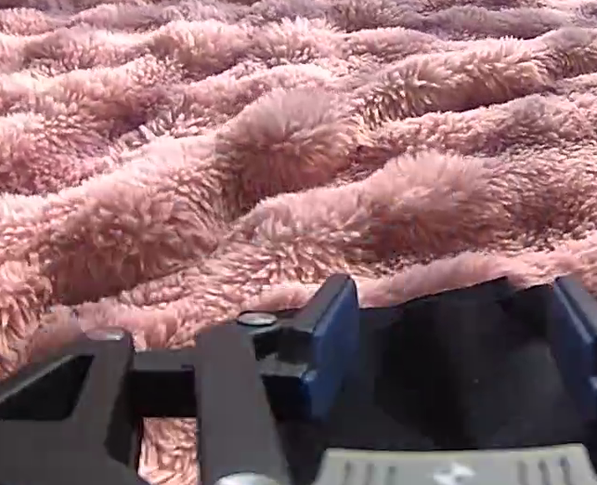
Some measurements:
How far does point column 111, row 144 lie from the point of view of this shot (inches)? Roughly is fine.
~15 inches.

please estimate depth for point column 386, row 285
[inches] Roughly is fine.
~11 inches.

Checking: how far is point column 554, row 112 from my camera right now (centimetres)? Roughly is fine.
~39 centimetres.

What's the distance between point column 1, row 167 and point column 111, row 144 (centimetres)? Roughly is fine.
~7 centimetres.

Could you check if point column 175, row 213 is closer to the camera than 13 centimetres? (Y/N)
N.

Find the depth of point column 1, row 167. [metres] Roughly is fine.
~0.33 metres.

